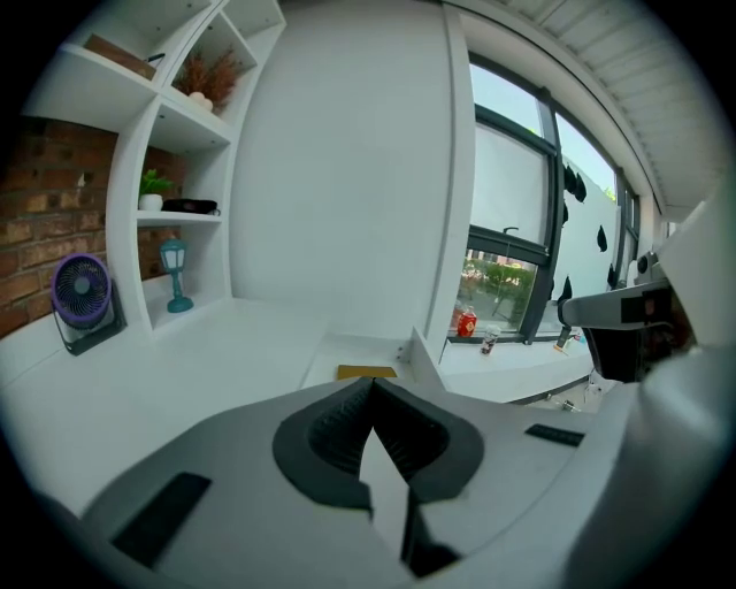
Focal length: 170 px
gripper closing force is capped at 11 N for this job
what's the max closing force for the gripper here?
The closing force is capped at 11 N.
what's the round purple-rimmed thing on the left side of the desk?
It's a small fan on a dark stand.
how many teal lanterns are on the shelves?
just one
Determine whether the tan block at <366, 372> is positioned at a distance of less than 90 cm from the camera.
yes
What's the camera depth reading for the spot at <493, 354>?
92.2 cm
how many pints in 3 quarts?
6 pints
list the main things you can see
white shelves, fan, lantern, potted plant, dried plant, brick wall, windows, open drawer, gripper, robot arm
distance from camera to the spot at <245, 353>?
26.5 cm
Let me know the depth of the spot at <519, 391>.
72.1 cm
